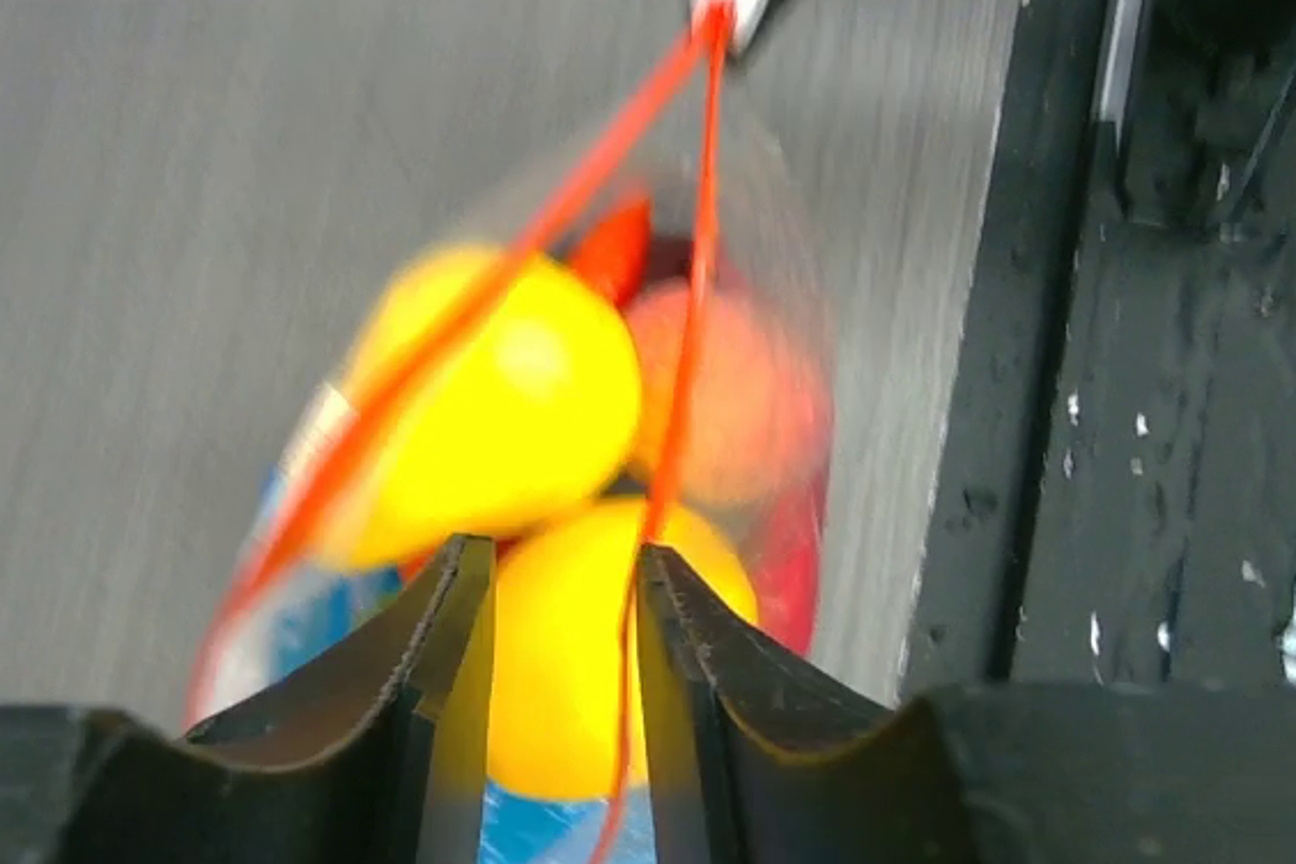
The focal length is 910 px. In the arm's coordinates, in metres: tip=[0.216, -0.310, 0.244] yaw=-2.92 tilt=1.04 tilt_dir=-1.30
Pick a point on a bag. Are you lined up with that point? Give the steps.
Bag: at (577, 391)
Spot straight below the gripper: (587, 570)
Gap right in the image ≈ -0.001 m
Gap up in the image ≈ 0.040 m
Image right, in the arm's axes = (cos(yaw), sin(yaw)) = (cos(-2.92), sin(-2.92)) = (-0.976, -0.220)
Image up, in the arm's axes = (-sin(yaw), cos(yaw)) = (0.220, -0.976)
Move = gap right * image right + gap up * image up = -0.001 * (-0.976, -0.220) + 0.040 * (0.220, -0.976) = (0.010, -0.039) m
Target = tip + move = (0.216, -0.310) + (0.010, -0.039) = (0.226, -0.349) m
Distance to move = sqrt(0.010^2 + (-0.039)^2) = 0.040 m
Lined up (within 0.02 m)? 0.040 >= 0.02, so no
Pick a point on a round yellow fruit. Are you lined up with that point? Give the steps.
Round yellow fruit: at (564, 580)
Spot straight below the gripper: (587, 570)
Gap right in the image ≈ -0.006 m
Gap up in the image ≈ -0.002 m
Image right, in the arm's axes = (cos(yaw), sin(yaw)) = (cos(-2.92), sin(-2.92)) = (-0.976, -0.220)
Image up, in the arm's axes = (-sin(yaw), cos(yaw)) = (0.220, -0.976)
Move = gap right * image right + gap up * image up = -0.006 * (-0.976, -0.220) + (-0.002) * (0.220, -0.976) = (0.005, 0.003) m
Target = tip + move = (0.216, -0.310) + (0.005, 0.003) = (0.221, -0.307) m
Distance to move = sqrt(0.005^2 + 0.003^2) = 0.006 m
Lined up (within 0.02 m)? 0.006 < 0.02, so yes
